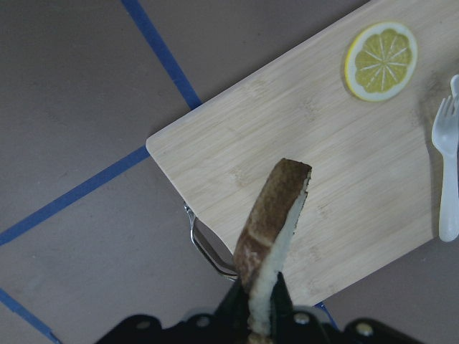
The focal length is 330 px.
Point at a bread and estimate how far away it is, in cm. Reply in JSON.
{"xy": [263, 243], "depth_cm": 14.2}
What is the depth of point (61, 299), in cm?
30.6
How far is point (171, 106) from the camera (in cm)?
25.5
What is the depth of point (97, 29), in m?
0.226
